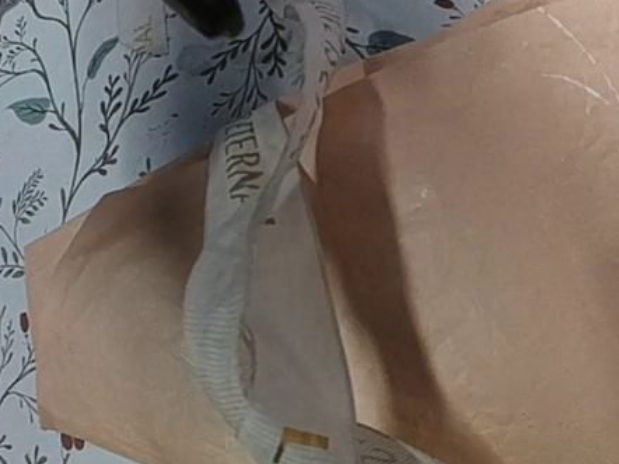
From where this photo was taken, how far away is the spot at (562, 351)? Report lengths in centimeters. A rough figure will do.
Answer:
9
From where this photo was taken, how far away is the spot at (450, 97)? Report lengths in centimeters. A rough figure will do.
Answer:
11
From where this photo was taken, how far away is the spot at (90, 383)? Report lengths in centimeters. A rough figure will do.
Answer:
13
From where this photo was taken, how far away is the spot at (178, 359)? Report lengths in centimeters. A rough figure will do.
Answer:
12
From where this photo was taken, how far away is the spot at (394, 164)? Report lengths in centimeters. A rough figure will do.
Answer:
11
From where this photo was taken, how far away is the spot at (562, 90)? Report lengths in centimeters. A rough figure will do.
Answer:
9
